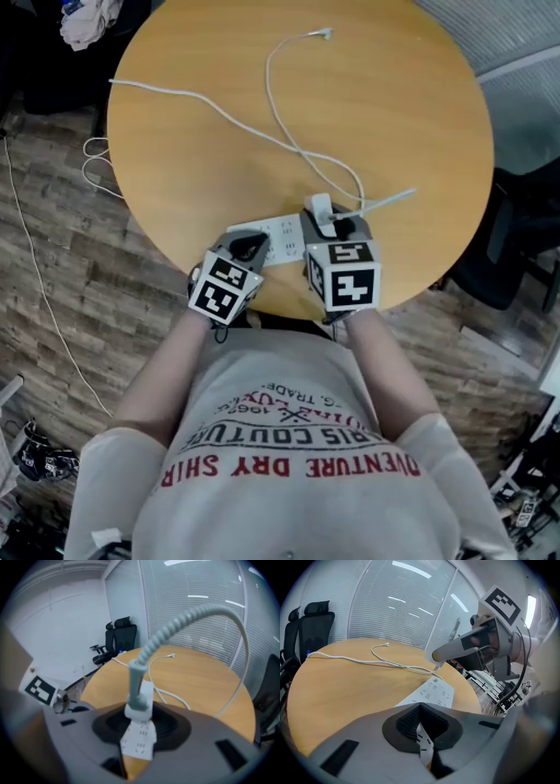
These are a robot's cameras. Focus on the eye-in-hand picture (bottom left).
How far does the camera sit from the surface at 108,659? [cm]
140.7
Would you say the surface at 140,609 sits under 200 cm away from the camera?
Yes.
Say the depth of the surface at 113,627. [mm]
1320
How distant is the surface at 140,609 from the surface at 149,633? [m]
0.379
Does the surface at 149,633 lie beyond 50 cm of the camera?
Yes.
